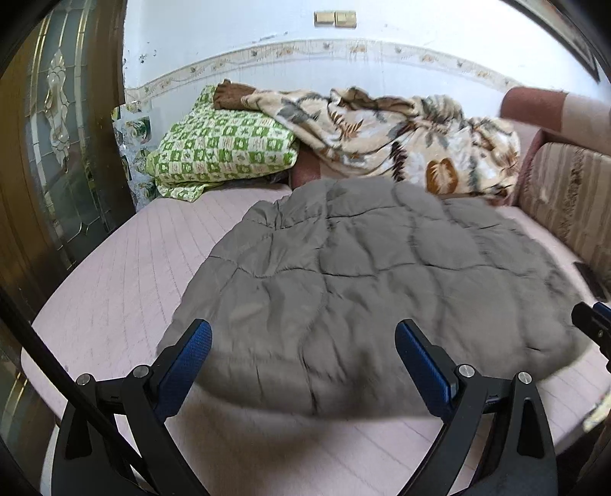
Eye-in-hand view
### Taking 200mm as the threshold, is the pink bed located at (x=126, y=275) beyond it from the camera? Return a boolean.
true

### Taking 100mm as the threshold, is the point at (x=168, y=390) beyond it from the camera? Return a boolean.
false

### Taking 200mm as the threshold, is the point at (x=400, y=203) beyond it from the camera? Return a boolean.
true

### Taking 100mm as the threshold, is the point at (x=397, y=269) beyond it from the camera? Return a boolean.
true

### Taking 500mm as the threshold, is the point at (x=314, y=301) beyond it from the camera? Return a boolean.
false

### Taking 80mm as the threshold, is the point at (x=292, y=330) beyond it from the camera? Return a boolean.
true

